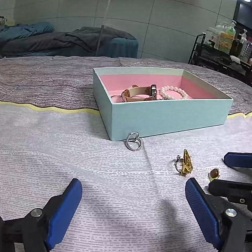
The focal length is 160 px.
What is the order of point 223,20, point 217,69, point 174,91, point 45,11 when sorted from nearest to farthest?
point 174,91 < point 217,69 < point 223,20 < point 45,11

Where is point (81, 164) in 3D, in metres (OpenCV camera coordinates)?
(-0.043, 0.036, 0.146)

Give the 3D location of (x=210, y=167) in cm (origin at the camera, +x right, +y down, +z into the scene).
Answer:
(9.4, 4.6, 16.0)

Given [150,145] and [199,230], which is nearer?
[199,230]

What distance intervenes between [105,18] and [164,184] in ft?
5.654

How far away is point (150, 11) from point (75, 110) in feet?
4.842

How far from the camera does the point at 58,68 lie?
391 millimetres

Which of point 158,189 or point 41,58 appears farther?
point 41,58

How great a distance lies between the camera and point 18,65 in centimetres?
39.1

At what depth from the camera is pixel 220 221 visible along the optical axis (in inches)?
2.33

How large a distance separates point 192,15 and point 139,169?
1518mm

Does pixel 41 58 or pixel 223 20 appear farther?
pixel 223 20

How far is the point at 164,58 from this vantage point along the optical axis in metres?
1.413

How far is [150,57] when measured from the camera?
145.7cm

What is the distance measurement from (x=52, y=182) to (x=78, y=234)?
0.049m

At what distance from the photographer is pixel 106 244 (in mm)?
88

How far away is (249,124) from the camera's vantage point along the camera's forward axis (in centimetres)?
24.8

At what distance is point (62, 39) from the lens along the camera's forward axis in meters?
0.901

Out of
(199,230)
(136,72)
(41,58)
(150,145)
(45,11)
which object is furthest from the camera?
(45,11)

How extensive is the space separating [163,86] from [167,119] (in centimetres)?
16.4

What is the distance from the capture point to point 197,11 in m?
1.064

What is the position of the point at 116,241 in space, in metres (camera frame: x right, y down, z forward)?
(-0.007, 0.079, 0.091)

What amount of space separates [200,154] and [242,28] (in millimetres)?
1201
